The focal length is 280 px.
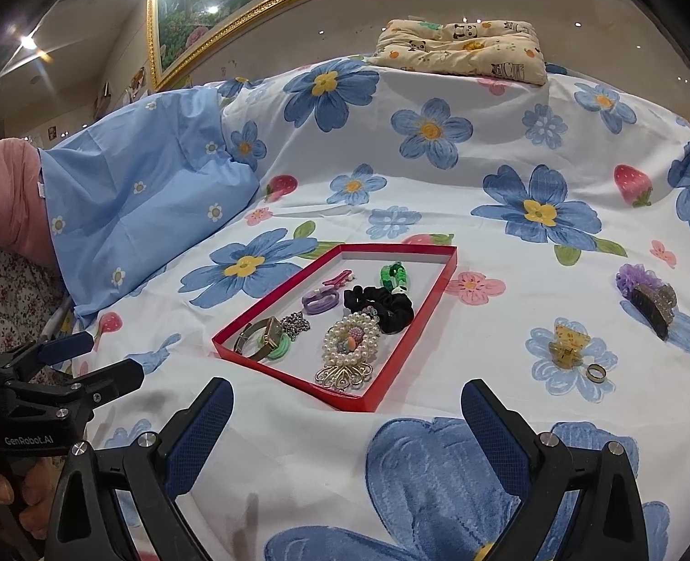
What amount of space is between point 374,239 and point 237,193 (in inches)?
18.17

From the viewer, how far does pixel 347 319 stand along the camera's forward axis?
0.287m

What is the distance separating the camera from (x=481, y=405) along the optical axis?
85 millimetres

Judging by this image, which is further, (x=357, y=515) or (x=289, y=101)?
(x=289, y=101)

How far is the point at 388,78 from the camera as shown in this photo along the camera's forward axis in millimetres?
529

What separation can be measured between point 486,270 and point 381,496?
1.056 feet

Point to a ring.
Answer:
[595,373]

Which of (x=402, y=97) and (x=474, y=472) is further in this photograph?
(x=402, y=97)

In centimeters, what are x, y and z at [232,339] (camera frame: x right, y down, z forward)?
(-14.0, 7.2, 32.3)

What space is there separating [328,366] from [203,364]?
0.408 ft

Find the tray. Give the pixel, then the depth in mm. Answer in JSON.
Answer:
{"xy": [419, 324], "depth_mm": 269}

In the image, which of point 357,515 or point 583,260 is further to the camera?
point 583,260

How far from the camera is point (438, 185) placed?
0.583m

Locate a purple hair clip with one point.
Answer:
[647, 296]

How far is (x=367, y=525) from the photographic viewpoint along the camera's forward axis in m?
0.114

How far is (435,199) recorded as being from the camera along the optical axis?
0.565 m

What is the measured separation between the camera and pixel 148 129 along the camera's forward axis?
657 mm

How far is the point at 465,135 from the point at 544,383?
54.1 cm

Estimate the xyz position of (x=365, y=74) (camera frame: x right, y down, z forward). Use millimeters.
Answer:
(48, -503, 546)

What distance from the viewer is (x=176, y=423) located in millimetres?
70
